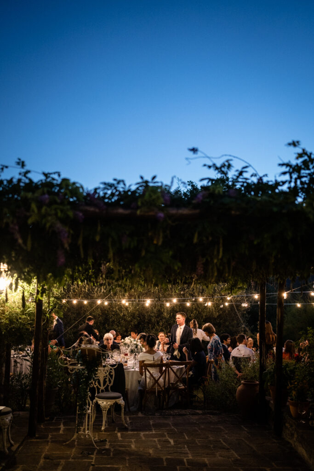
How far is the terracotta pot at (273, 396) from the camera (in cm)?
599.2
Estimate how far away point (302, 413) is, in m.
5.309
